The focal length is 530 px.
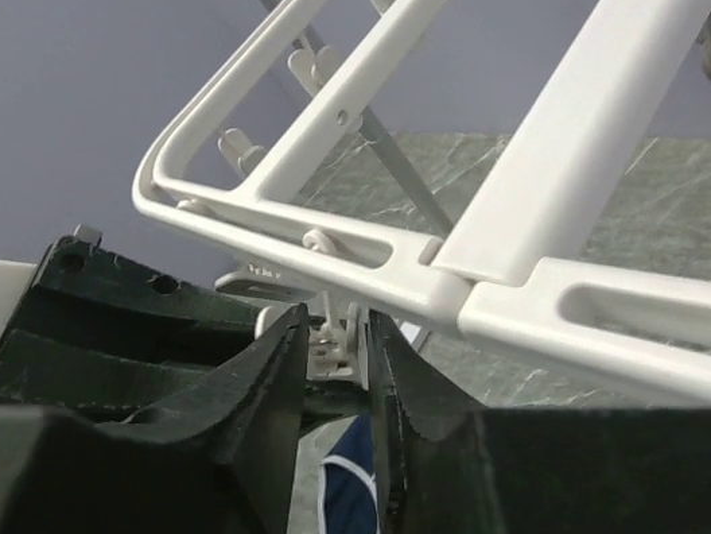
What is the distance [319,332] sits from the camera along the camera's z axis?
16.5cm

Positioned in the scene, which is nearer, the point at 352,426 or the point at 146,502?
the point at 146,502

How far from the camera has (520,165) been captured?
0.12m

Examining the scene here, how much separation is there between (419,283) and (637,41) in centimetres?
8.1

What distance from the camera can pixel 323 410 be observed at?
0.18 metres

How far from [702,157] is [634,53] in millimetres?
581

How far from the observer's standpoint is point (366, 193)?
35.12 inches

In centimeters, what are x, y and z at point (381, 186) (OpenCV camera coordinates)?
(4.3, -13.4, 88.0)

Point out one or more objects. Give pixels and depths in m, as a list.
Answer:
- white clip (340, 340): 0.163 m

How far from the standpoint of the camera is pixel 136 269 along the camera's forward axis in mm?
192

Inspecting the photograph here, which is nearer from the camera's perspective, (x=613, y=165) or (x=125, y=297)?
(x=613, y=165)

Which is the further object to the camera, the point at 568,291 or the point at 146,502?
the point at 568,291

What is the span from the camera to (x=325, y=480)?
0.65m

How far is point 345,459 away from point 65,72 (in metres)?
0.67

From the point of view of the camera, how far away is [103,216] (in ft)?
2.71

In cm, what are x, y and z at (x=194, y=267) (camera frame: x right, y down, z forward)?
(-28.9, 0.1, 95.0)

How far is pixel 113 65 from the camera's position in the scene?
797mm

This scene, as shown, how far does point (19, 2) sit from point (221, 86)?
0.66m
